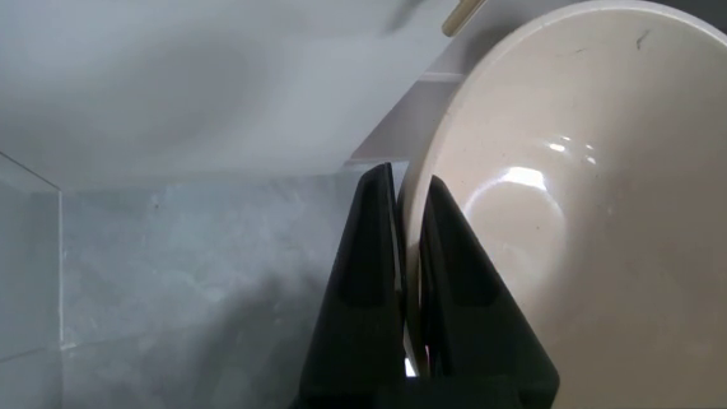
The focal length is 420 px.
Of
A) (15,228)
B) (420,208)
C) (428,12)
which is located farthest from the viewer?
(15,228)

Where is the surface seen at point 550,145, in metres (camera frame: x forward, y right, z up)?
(0.156, 0.071, 0.022)

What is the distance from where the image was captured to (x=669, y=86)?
0.436 ft

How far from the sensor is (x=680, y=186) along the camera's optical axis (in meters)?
0.147

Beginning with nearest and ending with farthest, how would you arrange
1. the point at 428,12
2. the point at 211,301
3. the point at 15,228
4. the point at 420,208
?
the point at 420,208, the point at 428,12, the point at 15,228, the point at 211,301

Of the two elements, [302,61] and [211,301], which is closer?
[302,61]

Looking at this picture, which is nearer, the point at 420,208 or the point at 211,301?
the point at 420,208

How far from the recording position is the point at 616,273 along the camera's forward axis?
6.29 inches

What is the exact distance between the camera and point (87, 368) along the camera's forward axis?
1.966 feet

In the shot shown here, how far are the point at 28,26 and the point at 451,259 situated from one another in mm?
249

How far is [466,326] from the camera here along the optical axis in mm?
72

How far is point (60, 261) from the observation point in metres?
0.608

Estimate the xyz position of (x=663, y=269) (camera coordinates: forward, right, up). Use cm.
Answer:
(15.2, 11.2, -2.4)

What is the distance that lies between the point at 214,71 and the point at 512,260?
0.779 ft

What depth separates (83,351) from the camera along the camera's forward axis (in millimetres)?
601

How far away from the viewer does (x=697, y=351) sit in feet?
0.457

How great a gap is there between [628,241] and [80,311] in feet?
2.280

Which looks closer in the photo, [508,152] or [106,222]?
[508,152]

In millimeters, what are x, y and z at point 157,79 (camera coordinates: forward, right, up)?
(288, -143, 86)

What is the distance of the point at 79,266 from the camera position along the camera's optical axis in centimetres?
61.4

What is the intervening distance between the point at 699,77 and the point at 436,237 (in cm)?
10.8

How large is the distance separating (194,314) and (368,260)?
65.3 cm
